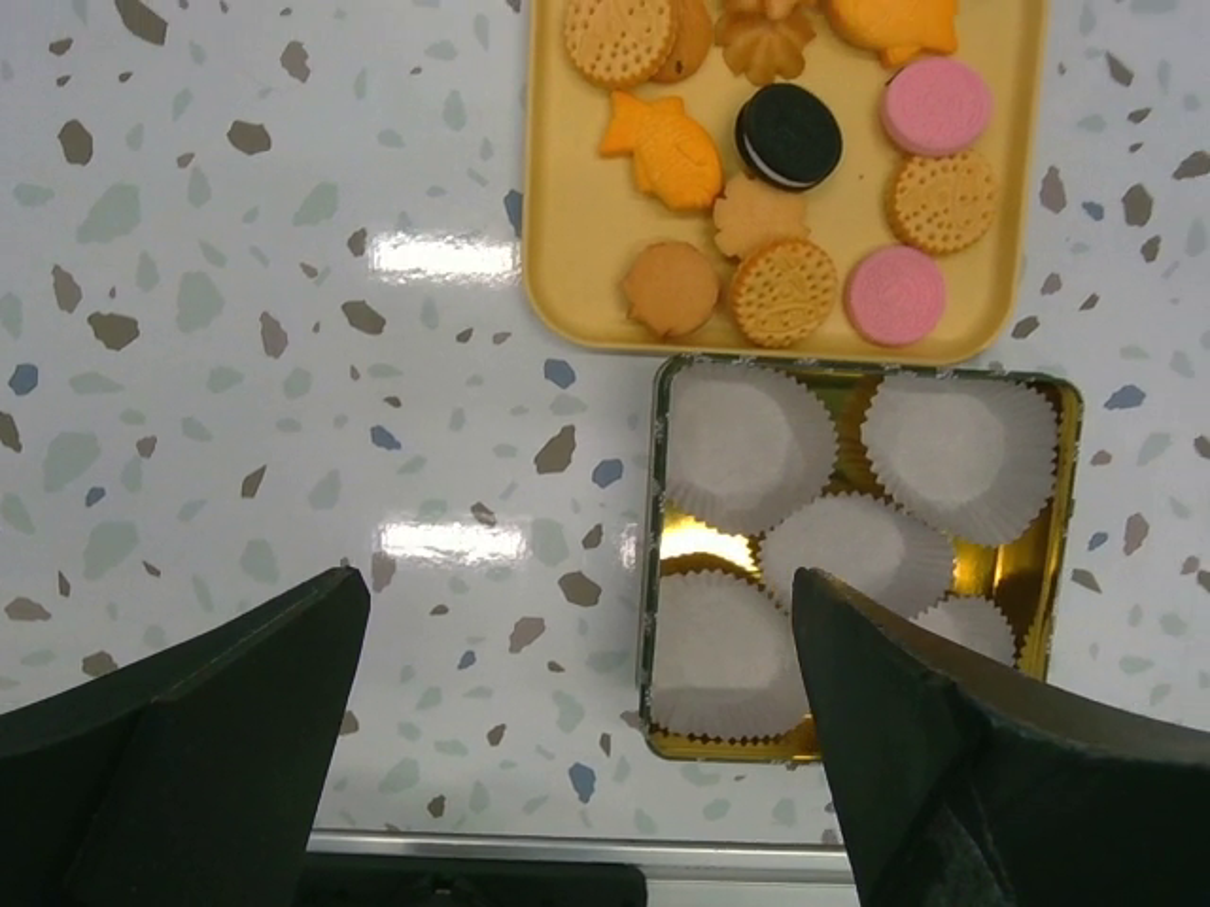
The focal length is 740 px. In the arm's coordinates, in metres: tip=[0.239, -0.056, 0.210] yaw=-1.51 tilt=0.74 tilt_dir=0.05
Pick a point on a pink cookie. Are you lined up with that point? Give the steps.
Pink cookie: at (938, 102)
Where the gripper would land, going straight down: (591, 468)
Offset right in the image: about 0.149 m
Offset up in the image: about 0.160 m
Image right, in the arm's axes = (cos(yaw), sin(yaw)) = (cos(-1.51), sin(-1.51)) = (0.061, -0.998)
Image up, in the arm's axes = (-sin(yaw), cos(yaw)) = (0.998, 0.061)
Move = offset right * image right + offset up * image up = 0.149 * (0.061, -0.998) + 0.160 * (0.998, 0.061) = (0.169, -0.139) m
Goal = tip + move = (0.239, -0.056) + (0.169, -0.139) = (0.408, -0.195) m
Length of the move = sqrt(0.169^2 + (-0.139)^2) = 0.219 m
Lined up (within 0.02 m)? 0.219 >= 0.02, so no
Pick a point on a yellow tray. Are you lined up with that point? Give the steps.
Yellow tray: at (590, 222)
Where the gripper would land, going straight down: (591, 468)
Offset right in the image: about 0.000 m
Offset up in the image: about 0.111 m
Image right, in the arm's axes = (cos(yaw), sin(yaw)) = (cos(-1.51), sin(-1.51)) = (0.061, -0.998)
Image up, in the arm's axes = (-sin(yaw), cos(yaw)) = (0.998, 0.061)
Move = offset right * image right + offset up * image up = 0.000 * (0.061, -0.998) + 0.111 * (0.998, 0.061) = (0.111, 0.007) m
Goal = tip + move = (0.239, -0.056) + (0.111, 0.007) = (0.350, -0.049) m
Length of the move = sqrt(0.111^2 + 0.007^2) = 0.111 m
Lined up (within 0.02 m)? 0.111 >= 0.02, so no
